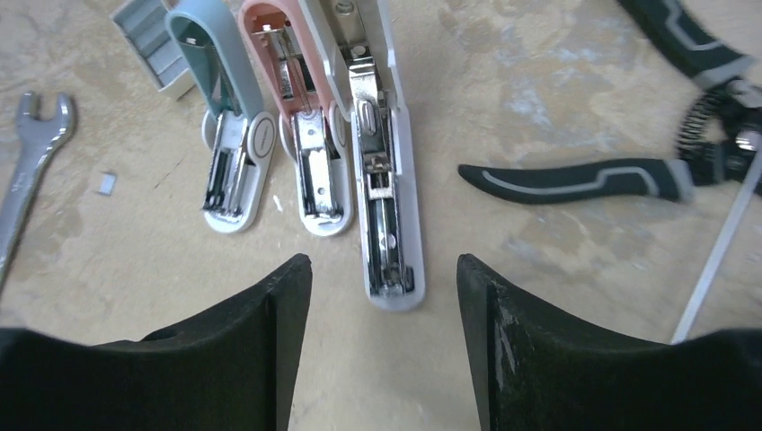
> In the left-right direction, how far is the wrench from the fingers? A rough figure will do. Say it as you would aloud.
left twenty centimetres
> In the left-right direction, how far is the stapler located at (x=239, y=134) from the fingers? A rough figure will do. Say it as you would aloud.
left seven centimetres
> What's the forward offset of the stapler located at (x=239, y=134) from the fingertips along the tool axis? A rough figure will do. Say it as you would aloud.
seven centimetres
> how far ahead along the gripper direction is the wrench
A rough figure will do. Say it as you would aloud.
ten centimetres
